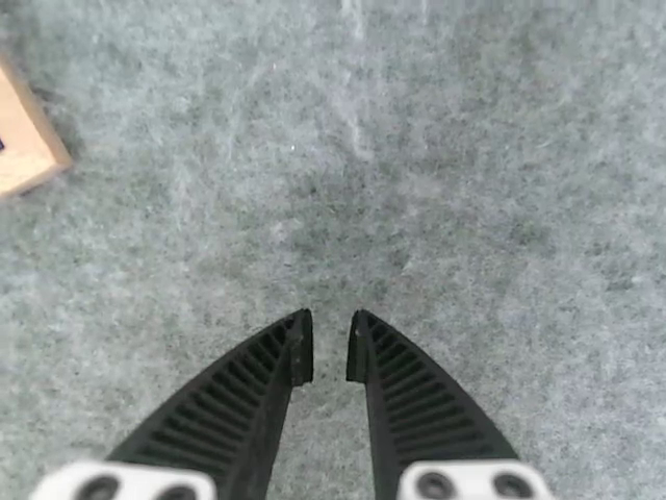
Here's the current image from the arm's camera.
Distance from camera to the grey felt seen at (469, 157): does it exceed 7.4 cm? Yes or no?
yes
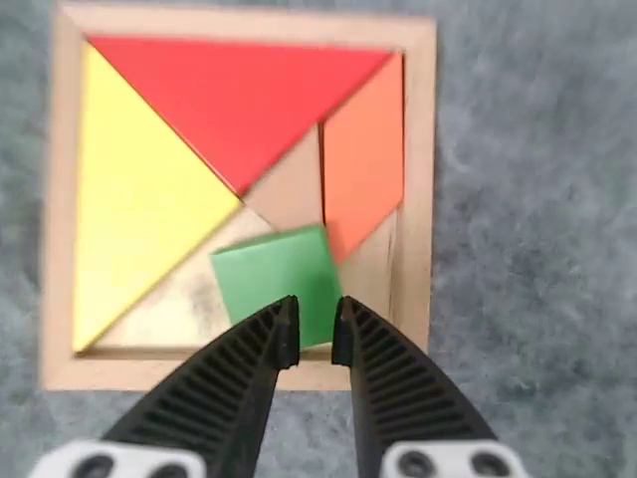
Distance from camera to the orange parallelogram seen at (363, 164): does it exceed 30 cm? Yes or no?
no
